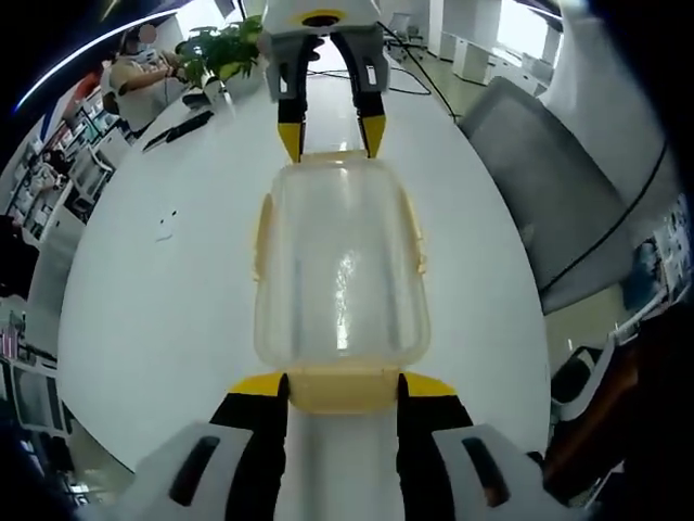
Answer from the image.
Query: Give me the depth of the spot at pixel [504, 376]. Roughly is fine.
Result: 0.20m
Query: Compute the norm of the vector from the spot at pixel [462, 319] to the spot at pixel [504, 376]. Roughly is fine.
Result: 0.09m
Query: The spot at pixel [168, 154] is how far from the spot at pixel [179, 388]? Roughly is fine.
Result: 0.60m
Query: If you measured straight from the spot at pixel [354, 455] to the spot at pixel [510, 332] with a ruler, what would you get? Roughly is fine.
Result: 0.23m
Query: Range to the spot at pixel [510, 332]? Roughly is fine.
Result: 0.22m
Query: The spot at pixel [179, 388] is how far from the camera? Roughly is fine.
Result: 0.22m
Query: Would the spot at pixel [218, 437] be farther from the viewpoint than the spot at pixel [168, 154]?
Result: no
